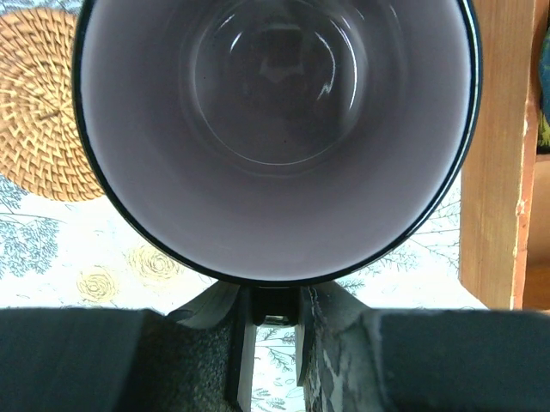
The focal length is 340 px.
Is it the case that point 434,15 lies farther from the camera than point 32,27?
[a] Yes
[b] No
b
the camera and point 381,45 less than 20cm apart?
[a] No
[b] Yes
b
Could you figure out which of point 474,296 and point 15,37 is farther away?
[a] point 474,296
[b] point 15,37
a
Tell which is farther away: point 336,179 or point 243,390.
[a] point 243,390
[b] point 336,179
b
